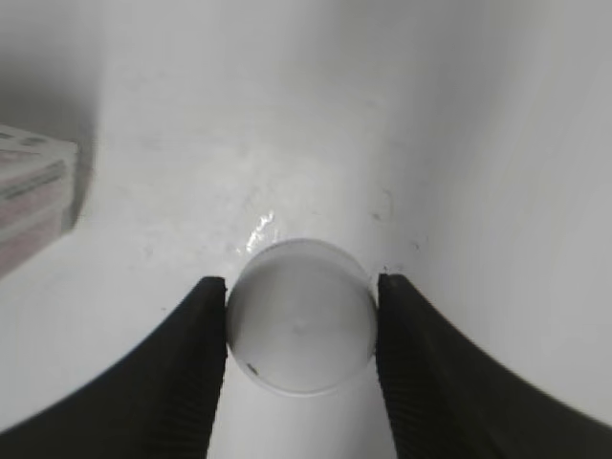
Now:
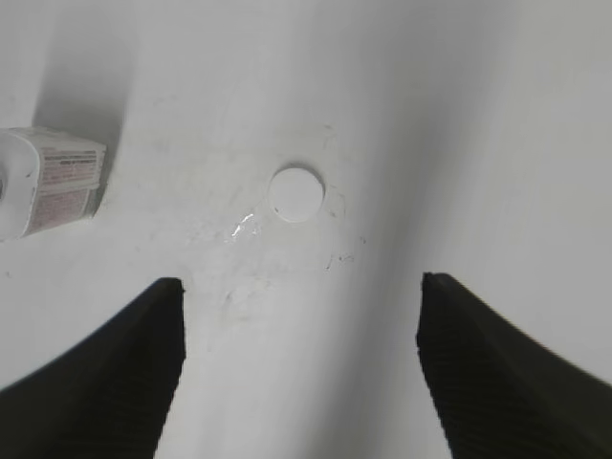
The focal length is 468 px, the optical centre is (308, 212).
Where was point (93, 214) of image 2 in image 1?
[71, 230]
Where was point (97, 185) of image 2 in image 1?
[71, 199]
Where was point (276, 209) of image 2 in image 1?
[302, 214]
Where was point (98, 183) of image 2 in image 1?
[73, 195]
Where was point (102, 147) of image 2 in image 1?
[72, 149]
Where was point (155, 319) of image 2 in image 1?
on the gripper
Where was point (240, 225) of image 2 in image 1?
[256, 233]
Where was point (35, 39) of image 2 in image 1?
out of view
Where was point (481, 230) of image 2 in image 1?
[566, 228]
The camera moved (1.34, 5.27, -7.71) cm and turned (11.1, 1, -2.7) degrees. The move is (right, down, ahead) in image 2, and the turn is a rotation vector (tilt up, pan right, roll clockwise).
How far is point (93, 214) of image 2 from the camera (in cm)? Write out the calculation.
Match in image 1: (71, 230)
Lens distortion: small
Without the rotation = (71, 230) rotated by (-11.1, -1, 2.7) degrees = (52, 311)
Disparity in y = 311 - 214 = 97 px
Pixels from centre = 311 - 212 = 99 px
Depth = (focal length * move down - pixels from centre * move ahead) / disparity = (468 * 5.27 - 99 * (-7.71)) / 97 = (2466.36 - (-763.29)) / 97 = 3229.65 / 97 = 33.3 cm
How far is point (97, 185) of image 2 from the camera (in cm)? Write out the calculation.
Match in image 1: (71, 199)
Lens distortion: small
Without the rotation = (71, 199) rotated by (-11.1, -1, 2.7) degrees = (57, 279)
Disparity in y = 279 - 185 = 94 px
Pixels from centre = 279 - 212 = 67 px
Depth = (focal length * move down - pixels from centre * move ahead) / disparity = (468 * 5.27 - 67 * (-7.71)) / 94 = (2466.36 - (-516.57)) / 94 = 2982.93 / 94 = 31.7 cm
